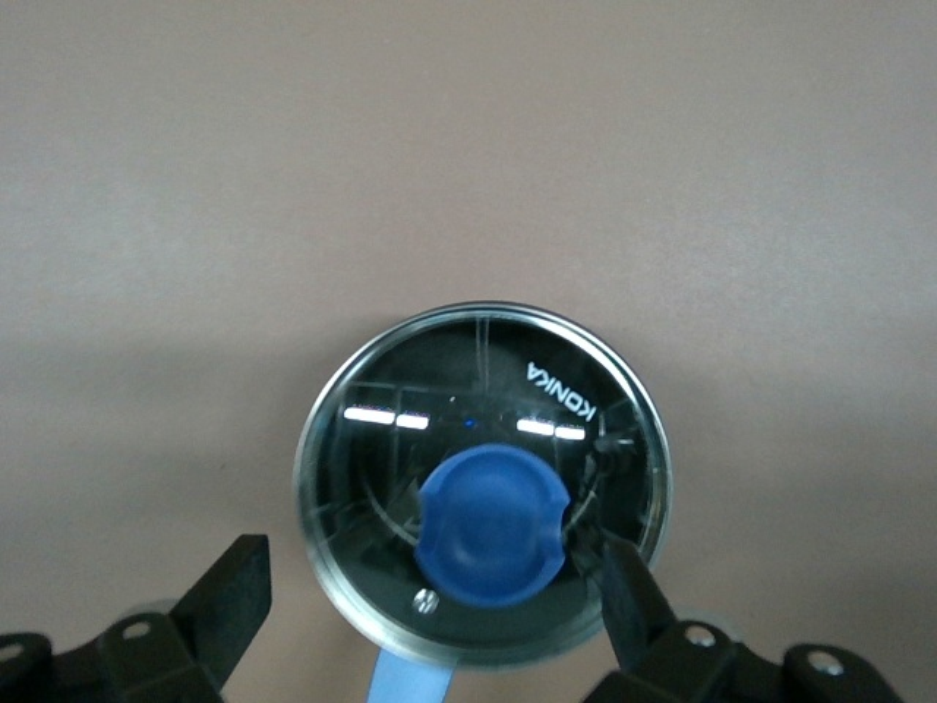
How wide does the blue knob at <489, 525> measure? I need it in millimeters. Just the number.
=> 62
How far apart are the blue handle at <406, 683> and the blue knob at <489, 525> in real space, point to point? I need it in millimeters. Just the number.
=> 114
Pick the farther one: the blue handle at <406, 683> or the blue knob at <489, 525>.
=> blue handle
